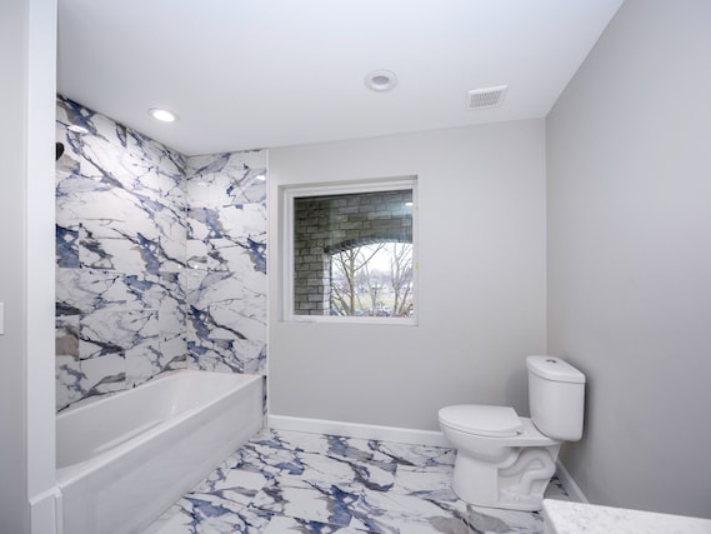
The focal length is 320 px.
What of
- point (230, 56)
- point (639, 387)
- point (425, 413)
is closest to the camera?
point (639, 387)

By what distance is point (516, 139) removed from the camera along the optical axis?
90.8 inches

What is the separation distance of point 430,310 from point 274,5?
200 cm

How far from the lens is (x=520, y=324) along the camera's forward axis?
7.50 ft

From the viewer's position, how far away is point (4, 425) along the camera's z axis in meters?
1.08

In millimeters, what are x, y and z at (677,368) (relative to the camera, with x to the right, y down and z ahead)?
(1068, 336, 1097)

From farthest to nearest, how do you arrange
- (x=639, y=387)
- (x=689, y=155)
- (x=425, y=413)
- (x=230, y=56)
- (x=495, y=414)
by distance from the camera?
(x=425, y=413) → (x=495, y=414) → (x=230, y=56) → (x=639, y=387) → (x=689, y=155)

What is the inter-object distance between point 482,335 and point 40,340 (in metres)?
2.39

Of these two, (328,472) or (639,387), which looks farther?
(328,472)

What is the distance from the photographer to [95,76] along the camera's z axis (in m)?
1.74

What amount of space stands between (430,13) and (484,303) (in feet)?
5.76

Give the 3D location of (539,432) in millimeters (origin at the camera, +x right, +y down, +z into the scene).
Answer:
(1009, 910, 1805)

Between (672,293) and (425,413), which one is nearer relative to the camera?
(672,293)

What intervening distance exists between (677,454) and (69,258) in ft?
10.0

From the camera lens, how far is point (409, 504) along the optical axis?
1.80m

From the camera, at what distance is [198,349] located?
113 inches

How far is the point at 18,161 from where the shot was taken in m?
1.12

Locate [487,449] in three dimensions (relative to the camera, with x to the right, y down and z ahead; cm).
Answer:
(71, 99, 176)

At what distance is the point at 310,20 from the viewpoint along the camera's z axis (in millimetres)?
1401

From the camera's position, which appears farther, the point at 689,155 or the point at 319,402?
the point at 319,402

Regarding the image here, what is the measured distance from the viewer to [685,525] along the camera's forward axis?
2.00ft

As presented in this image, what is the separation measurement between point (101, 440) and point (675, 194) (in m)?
3.22

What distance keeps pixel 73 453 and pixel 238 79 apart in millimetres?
2418
